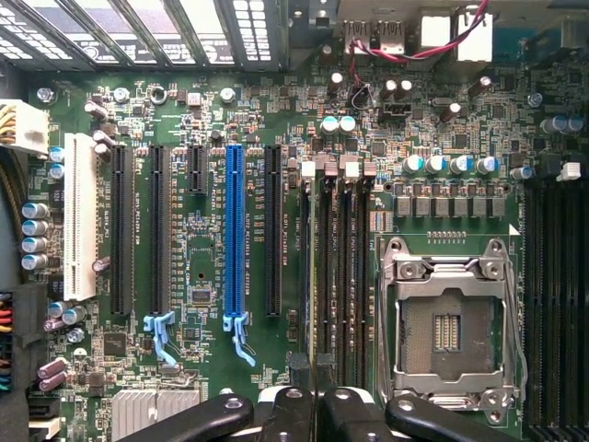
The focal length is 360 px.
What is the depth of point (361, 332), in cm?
20.0
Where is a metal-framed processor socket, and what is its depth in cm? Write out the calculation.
Position in the image: (445, 321)
Edge pixels: (383, 329), (513, 330)
Size in the image = sqrt((513 - 383)**2 + (330 - 329)**2) = 130 px
Actual size ~ 7.3 cm
Distance = focal length * actual size / size in the image = 360 * 7.3 / 130 = 20.2 cm
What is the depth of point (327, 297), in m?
0.200
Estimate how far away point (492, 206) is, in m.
0.198
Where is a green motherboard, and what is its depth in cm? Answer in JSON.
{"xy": [208, 240], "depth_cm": 20.1}
